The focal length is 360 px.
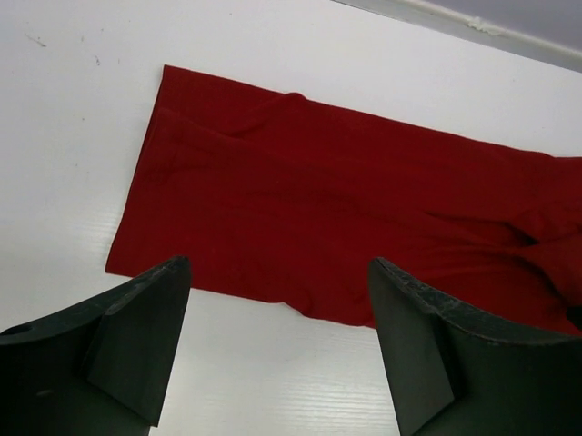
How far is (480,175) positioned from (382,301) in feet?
1.13

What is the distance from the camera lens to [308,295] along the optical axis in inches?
13.86

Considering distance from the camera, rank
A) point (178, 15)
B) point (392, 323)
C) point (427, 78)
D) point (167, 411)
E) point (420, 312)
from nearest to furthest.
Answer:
point (420, 312) < point (392, 323) < point (167, 411) < point (178, 15) < point (427, 78)

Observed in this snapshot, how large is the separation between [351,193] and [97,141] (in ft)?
0.83

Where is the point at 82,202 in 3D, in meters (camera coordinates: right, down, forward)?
(-0.196, -0.020, 0.328)

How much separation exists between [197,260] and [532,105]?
438 millimetres

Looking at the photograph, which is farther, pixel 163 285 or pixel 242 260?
pixel 242 260

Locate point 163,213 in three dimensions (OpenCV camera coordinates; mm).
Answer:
(-124, -10, 338)

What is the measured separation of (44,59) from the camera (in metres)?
0.34

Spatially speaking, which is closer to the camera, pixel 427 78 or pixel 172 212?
pixel 172 212

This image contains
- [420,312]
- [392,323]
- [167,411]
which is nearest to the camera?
[420,312]

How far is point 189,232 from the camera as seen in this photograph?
341mm

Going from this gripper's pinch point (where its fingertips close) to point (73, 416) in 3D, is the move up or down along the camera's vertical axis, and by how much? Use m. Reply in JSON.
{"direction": "down", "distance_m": 0.024}

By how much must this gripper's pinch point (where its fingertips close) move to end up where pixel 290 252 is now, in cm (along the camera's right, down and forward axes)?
(0.3, 1.3, 20.5)

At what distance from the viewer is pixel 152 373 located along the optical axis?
109 mm

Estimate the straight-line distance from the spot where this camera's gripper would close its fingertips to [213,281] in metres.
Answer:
0.21

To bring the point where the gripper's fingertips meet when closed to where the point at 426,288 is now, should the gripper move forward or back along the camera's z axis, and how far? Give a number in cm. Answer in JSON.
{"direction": "back", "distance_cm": 4.5}

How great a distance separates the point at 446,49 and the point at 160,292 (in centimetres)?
44.4

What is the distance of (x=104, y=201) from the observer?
1.087 ft

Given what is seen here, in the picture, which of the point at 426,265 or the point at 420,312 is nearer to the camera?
the point at 420,312

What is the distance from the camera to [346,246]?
1.203 feet

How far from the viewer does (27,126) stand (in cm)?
32.6

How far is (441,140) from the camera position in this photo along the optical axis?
40.2 centimetres

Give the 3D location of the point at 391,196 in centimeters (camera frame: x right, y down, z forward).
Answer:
(10.5, -2.8, 38.1)

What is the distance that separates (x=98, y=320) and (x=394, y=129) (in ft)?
1.22

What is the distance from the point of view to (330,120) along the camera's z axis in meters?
0.38

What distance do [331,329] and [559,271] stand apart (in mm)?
272
